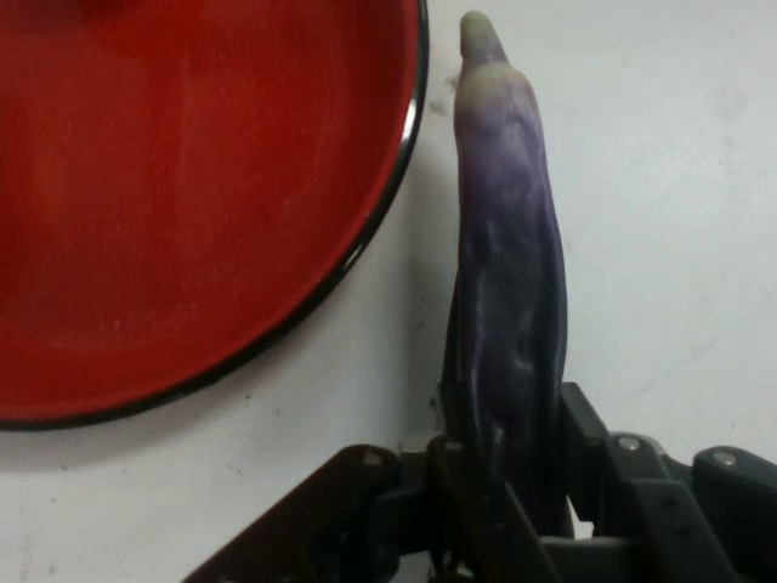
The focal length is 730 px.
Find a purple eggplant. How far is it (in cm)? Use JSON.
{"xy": [511, 288], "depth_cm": 17.1}
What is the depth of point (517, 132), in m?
0.18
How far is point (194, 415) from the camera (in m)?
0.25
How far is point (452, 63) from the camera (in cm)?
27.0
